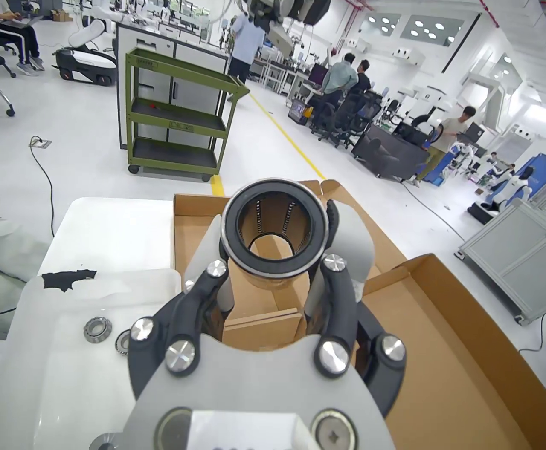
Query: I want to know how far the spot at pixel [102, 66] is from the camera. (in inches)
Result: 86.4 inches
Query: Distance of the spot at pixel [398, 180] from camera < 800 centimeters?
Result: yes
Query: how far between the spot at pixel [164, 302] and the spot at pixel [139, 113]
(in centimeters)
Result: 127.3 centimeters
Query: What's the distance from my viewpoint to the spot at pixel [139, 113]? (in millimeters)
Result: 1192 millimeters
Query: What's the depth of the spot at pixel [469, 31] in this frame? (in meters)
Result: 3.780 meters
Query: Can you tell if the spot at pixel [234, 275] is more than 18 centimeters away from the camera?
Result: yes
